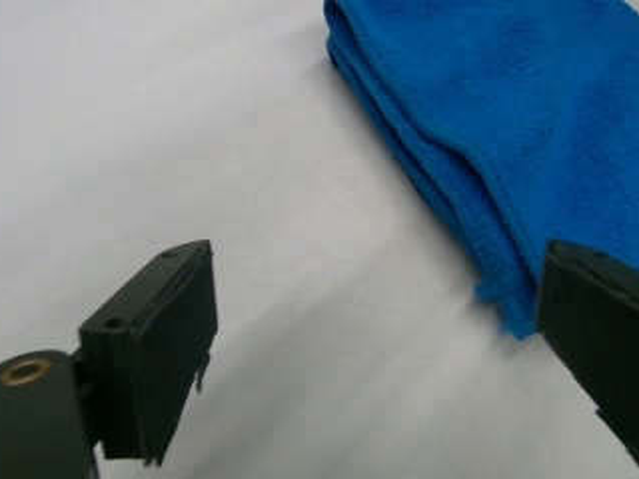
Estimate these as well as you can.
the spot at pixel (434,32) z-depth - 0.180 metres
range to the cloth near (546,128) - 0.165 metres
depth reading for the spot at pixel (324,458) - 0.119 metres
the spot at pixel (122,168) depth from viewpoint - 0.158 metres
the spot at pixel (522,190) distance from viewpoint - 0.148 metres
